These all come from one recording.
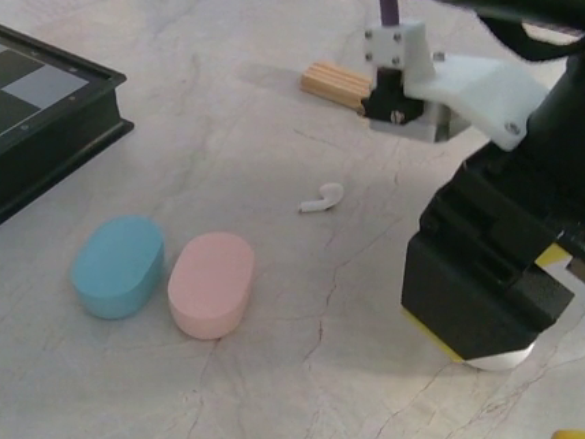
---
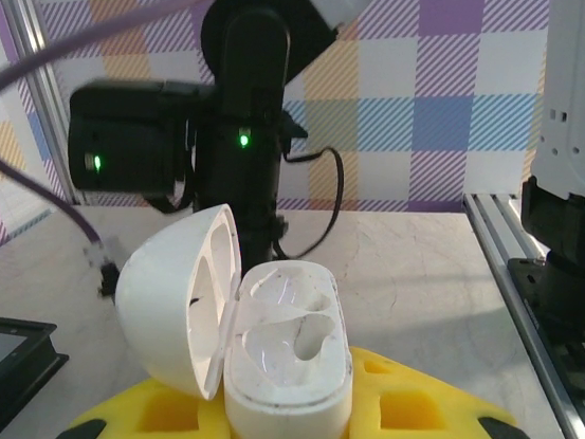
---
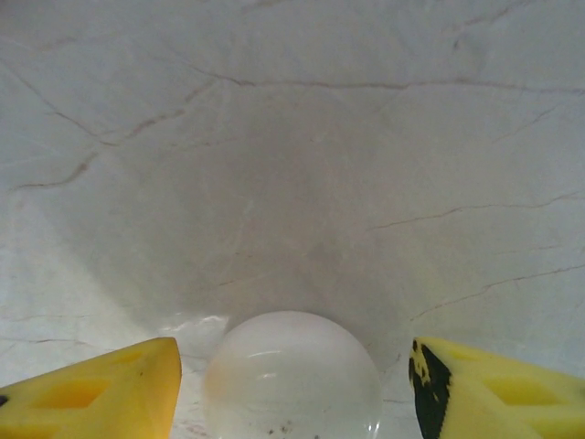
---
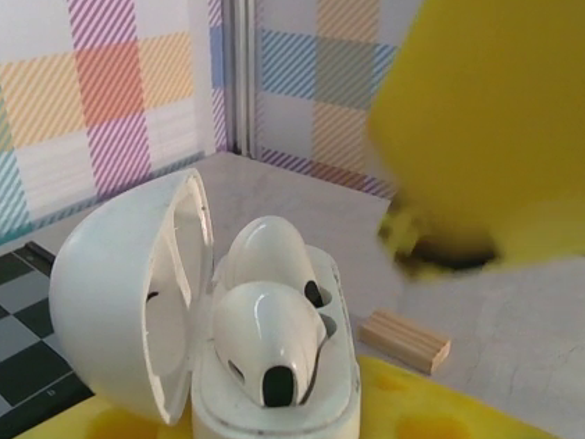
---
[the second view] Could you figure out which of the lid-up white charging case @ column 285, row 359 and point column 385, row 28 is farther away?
point column 385, row 28
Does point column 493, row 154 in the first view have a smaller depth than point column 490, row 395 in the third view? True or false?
False.
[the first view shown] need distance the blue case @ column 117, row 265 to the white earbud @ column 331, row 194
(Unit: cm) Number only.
14.7
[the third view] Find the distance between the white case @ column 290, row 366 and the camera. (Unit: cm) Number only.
8.6
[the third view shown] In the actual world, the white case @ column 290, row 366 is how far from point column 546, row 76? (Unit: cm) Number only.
8.9
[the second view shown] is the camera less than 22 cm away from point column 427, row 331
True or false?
False.
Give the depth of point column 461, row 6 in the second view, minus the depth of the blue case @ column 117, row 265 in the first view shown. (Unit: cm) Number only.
31.0
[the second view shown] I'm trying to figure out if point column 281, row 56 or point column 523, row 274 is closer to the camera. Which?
point column 281, row 56
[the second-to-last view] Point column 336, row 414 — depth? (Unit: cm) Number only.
8.5
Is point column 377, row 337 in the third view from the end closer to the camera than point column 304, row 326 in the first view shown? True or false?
False.
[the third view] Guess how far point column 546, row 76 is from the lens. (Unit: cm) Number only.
8.1
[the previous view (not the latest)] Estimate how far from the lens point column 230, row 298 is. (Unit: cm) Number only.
10.4
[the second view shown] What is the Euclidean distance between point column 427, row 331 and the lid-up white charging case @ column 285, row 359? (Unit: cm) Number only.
38.3
